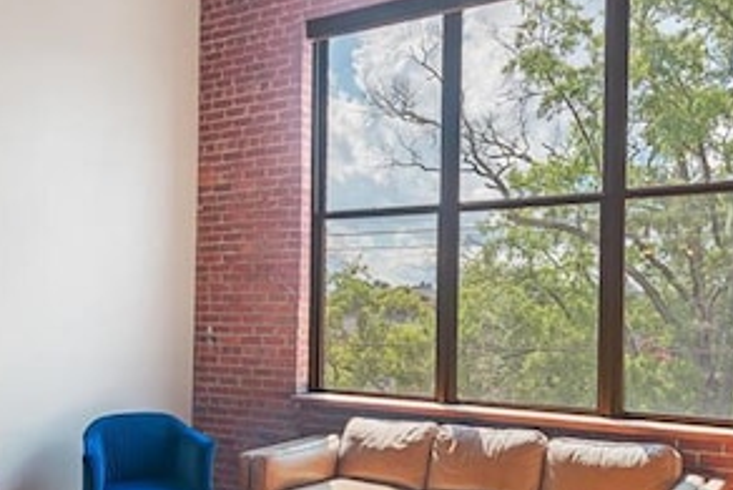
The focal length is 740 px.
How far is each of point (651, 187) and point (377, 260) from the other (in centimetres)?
168

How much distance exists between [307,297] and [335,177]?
81 centimetres

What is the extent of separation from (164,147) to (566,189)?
2.62m

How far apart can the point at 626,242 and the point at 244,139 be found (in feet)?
8.45

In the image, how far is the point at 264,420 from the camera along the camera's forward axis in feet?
15.5

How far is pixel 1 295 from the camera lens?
12.9 feet

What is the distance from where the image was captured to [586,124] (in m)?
3.94

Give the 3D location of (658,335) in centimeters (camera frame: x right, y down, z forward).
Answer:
(146, 46, 360)

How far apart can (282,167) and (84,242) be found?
130 centimetres

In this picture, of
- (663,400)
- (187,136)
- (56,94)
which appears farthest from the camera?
(187,136)

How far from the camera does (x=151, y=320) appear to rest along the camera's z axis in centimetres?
481

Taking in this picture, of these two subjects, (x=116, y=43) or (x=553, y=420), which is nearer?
(x=553, y=420)

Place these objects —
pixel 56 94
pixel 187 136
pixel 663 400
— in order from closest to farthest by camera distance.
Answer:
1. pixel 663 400
2. pixel 56 94
3. pixel 187 136

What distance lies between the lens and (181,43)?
515 centimetres

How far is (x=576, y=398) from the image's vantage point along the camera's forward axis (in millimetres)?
3788

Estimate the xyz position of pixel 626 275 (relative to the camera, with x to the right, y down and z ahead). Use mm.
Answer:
(1328, 164, 3726)

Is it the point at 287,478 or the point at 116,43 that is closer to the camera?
the point at 287,478

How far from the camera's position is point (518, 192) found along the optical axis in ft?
13.5

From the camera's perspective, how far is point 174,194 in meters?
5.03

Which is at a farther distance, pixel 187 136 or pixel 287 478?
pixel 187 136

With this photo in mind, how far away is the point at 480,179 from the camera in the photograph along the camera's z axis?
427 cm

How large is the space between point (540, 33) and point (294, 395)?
8.41ft

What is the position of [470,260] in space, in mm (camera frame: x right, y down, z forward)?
(606, 101, 4249)
